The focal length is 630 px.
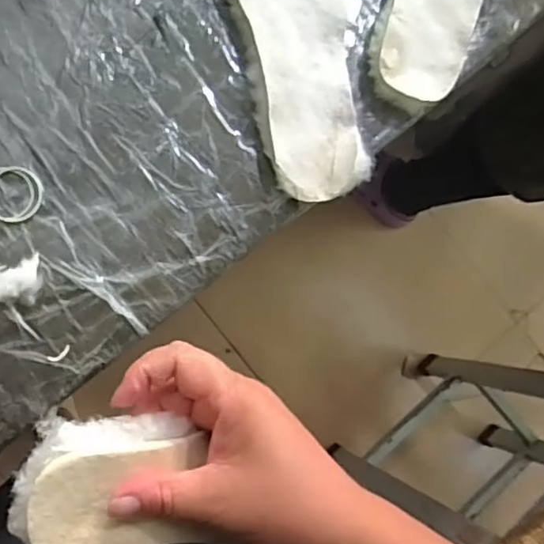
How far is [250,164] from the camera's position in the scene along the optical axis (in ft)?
1.58

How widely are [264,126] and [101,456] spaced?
28.4 centimetres

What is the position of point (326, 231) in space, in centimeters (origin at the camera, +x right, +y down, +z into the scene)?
(10.0, -8.0, 126.8)

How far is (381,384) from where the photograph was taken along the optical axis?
4.326 feet

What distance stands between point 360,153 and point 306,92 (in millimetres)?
62

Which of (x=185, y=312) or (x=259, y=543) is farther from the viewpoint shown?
(x=185, y=312)

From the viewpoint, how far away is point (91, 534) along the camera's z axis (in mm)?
284

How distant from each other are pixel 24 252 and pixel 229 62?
21.2cm

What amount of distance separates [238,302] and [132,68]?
0.79 m

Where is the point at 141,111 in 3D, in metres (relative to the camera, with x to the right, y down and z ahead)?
(-0.099, -0.121, 0.465)

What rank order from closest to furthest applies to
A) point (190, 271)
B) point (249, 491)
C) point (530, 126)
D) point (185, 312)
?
point (249, 491) < point (190, 271) < point (530, 126) < point (185, 312)

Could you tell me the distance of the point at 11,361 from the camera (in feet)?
1.39

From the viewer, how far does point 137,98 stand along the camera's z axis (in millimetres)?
464

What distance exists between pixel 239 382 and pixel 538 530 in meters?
0.59

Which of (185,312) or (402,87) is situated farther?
(185,312)

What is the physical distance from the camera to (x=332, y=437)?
126.0cm

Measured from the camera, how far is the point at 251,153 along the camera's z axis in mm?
483

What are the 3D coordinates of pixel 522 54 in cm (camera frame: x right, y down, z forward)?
(29.5, -26.2, 82.5)

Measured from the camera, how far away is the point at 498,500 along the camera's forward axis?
1.21 m

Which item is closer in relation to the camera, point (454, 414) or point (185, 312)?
point (185, 312)

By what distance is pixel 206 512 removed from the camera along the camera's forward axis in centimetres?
27.6

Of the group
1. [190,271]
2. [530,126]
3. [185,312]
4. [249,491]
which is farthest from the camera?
[185,312]

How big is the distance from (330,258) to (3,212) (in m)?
0.91
